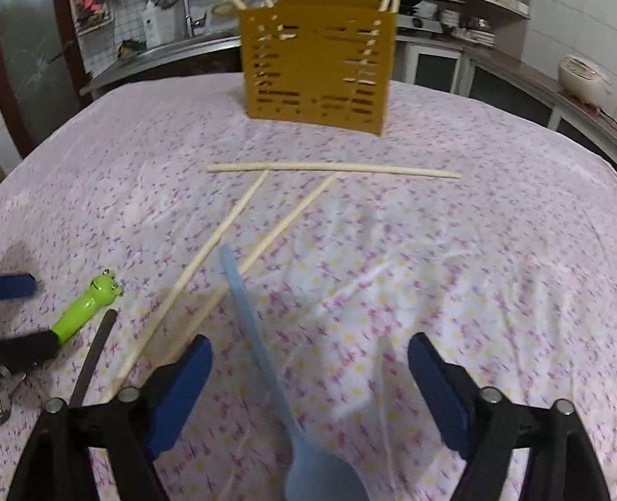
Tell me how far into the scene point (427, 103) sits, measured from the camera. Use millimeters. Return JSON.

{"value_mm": 338}

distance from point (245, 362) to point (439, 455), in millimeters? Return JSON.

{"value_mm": 104}

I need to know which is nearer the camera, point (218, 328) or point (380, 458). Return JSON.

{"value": "point (380, 458)"}

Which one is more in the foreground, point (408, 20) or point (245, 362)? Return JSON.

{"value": "point (245, 362)"}

